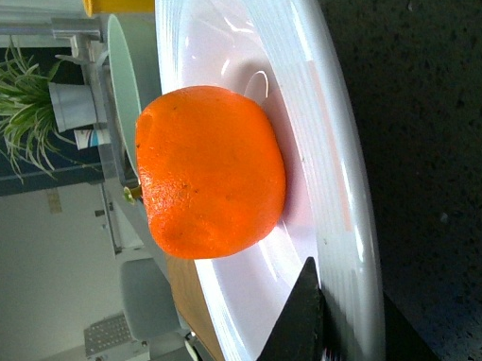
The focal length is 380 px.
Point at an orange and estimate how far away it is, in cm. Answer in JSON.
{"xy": [212, 169], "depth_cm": 13.6}
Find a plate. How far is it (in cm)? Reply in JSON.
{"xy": [241, 27], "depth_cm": 15.6}
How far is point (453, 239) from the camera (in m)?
0.121
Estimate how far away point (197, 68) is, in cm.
19.8
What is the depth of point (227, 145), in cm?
14.0
